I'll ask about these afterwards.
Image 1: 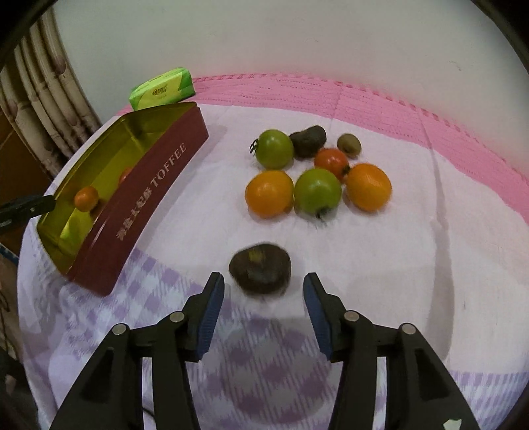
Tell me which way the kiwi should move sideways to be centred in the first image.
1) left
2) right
1
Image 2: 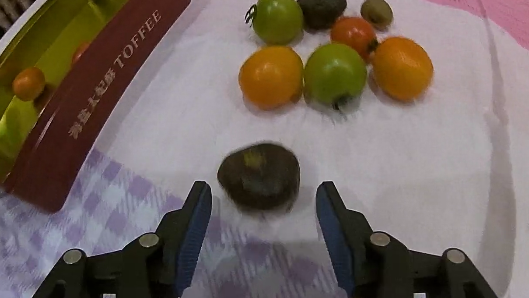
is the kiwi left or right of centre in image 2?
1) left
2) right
2
